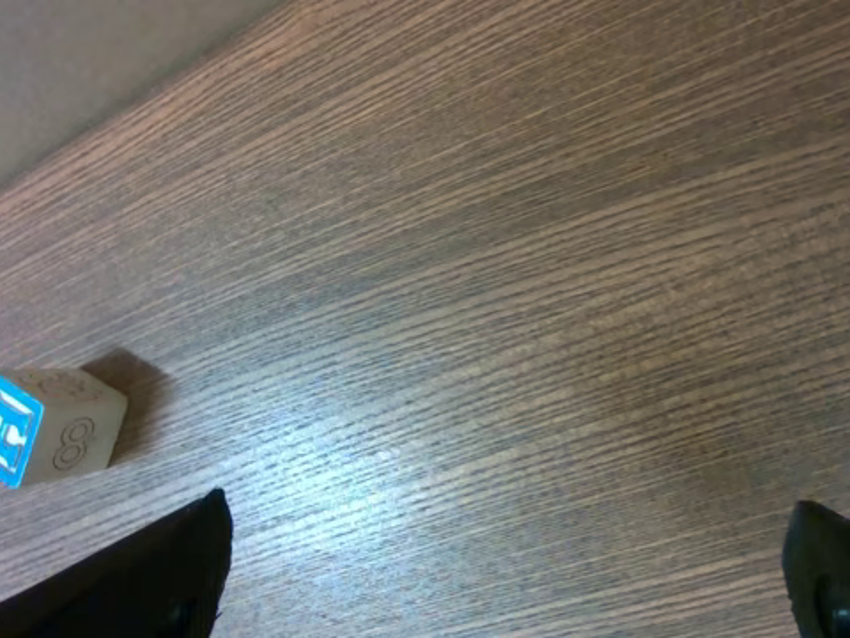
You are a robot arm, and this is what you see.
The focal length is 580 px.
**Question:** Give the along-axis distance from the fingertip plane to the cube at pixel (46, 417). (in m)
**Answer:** 0.076 m ahead.

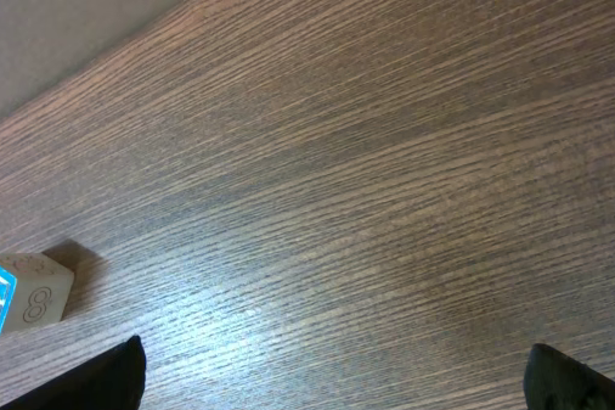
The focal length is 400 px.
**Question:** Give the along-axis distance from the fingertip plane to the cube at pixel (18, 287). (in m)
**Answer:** 0.075 m ahead.

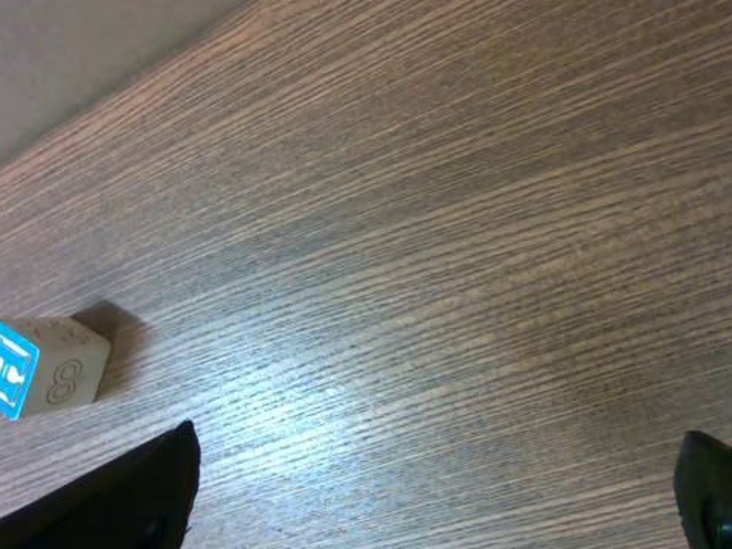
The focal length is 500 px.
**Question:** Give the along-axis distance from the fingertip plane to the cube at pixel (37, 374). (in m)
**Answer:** 0.073 m ahead.

